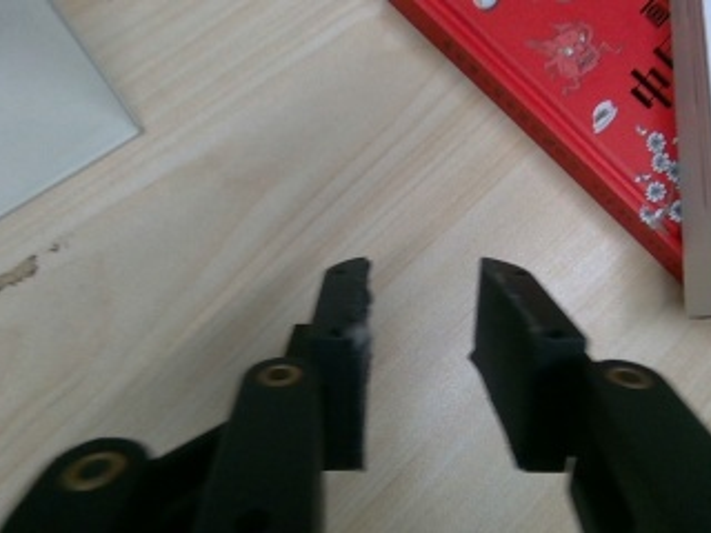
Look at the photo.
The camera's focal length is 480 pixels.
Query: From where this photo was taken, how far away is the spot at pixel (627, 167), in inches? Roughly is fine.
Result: 6 inches
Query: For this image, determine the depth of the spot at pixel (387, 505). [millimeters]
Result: 144 millimeters
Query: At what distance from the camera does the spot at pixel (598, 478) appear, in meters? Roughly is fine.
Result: 0.07 meters
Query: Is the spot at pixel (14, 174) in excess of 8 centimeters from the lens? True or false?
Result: true
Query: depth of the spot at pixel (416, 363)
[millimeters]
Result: 151 millimeters
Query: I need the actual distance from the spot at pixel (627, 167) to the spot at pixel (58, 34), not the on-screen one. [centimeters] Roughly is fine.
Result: 19 centimeters
